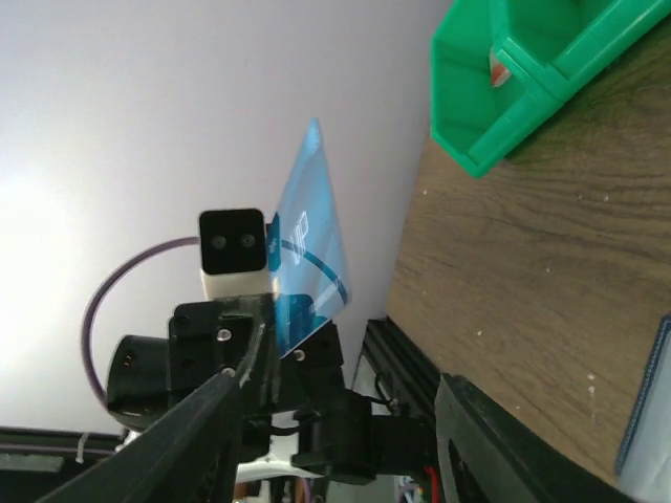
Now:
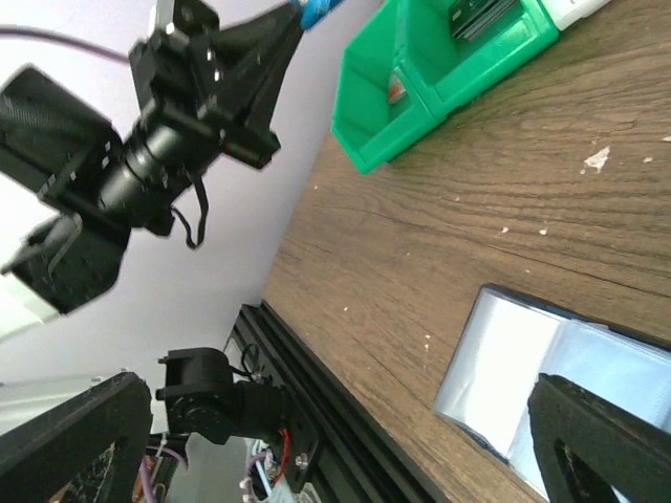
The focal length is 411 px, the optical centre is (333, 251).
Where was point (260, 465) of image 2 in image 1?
[410, 498]
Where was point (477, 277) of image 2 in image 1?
[653, 303]
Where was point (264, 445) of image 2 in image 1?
[411, 479]
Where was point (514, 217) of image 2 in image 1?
out of view
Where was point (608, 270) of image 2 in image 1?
out of view
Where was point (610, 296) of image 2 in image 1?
out of view
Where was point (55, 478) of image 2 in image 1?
on the gripper
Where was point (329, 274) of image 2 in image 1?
[455, 291]
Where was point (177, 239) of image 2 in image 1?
hidden
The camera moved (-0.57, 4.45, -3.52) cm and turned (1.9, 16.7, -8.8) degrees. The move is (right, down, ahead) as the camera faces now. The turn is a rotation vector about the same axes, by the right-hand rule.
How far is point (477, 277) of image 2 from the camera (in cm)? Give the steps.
In image 1: (653, 303)
Lens distortion: small
Without the rotation = (653, 303) rotated by (-1.9, -16.7, 8.8) degrees = (484, 341)
Parallax in y = 341 - 277 = 64 px
Pixels from centre = 341 - 251 = 90 px
Depth = (focal length · move down - pixels from centre · move ahead) / parallax = (411 · 4.45 - 90 · (-3.52)) / 64 = (1828.95 - (-316.8)) / 64 = 2145.75 / 64 = 33.5 cm
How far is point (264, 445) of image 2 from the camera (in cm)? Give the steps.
In image 1: (411, 479)
Lens distortion: small
Without the rotation = (411, 479) rotated by (-1.9, -16.7, 8.8) degrees = (253, 497)
Parallax in y = 497 - 445 = 52 px
Pixels from centre = 497 - 251 = 246 px
Depth = (focal length · move down - pixels from centre · move ahead) / parallax = (411 · 4.45 - 246 · (-3.52)) / 52 = (1828.95 - (-865.92)) / 52 = 2694.87 / 52 = 51.8 cm
